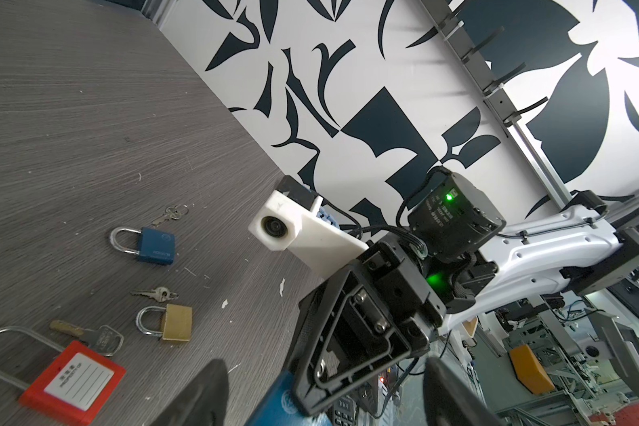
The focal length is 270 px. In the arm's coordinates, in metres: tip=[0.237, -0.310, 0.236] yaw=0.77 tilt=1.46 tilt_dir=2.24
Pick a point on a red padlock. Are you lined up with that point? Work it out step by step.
Red padlock: pixel (72, 381)
Going straight down, the gripper lands at: (238, 425)
Gap right in the image ≈ -0.057 m
Gap up in the image ≈ 0.052 m
Image right, in the arm's axes = (cos(yaw), sin(yaw)) = (cos(0.77), sin(0.77)) = (0.718, 0.696)
Image up, in the arm's axes = (-sin(yaw), cos(yaw)) = (-0.696, 0.718)
Move = gap right * image right + gap up * image up = -0.057 * (0.718, 0.696) + 0.052 * (-0.696, 0.718) = (-0.077, -0.002) m
Target = tip + move = (0.237, -0.310) + (-0.077, -0.002) = (0.160, -0.312) m
Distance to move = sqrt((-0.077)^2 + (-0.002)^2) = 0.077 m
Lined up (within 0.02 m)? 0.077 >= 0.02, so no
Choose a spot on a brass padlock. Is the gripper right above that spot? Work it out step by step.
Brass padlock: pixel (175, 322)
Going straight down, the gripper lands at: (238, 425)
Gap right in the image ≈ -0.008 m
Gap up in the image ≈ 0.126 m
Image right, in the arm's axes = (cos(yaw), sin(yaw)) = (cos(0.77), sin(0.77)) = (0.718, 0.696)
Image up, in the arm's axes = (-sin(yaw), cos(yaw)) = (-0.696, 0.718)
Move = gap right * image right + gap up * image up = -0.008 * (0.718, 0.696) + 0.126 * (-0.696, 0.718) = (-0.093, 0.085) m
Target = tip + move = (0.237, -0.310) + (-0.093, 0.085) = (0.144, -0.225) m
Distance to move = sqrt((-0.093)^2 + 0.085^2) = 0.126 m
Lined up (within 0.02 m)? 0.126 >= 0.02, so no
